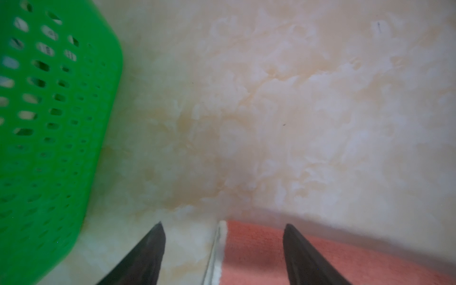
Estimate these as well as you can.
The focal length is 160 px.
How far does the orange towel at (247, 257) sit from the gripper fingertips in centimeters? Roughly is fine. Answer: 4 cm.
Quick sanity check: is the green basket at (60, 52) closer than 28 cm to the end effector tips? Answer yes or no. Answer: Yes.
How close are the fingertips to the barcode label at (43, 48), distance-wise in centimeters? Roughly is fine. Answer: 12 cm.
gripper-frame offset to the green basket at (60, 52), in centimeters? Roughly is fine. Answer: 8 cm to the left, 9 cm up and 3 cm forward.
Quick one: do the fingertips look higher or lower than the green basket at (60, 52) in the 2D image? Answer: Lower.
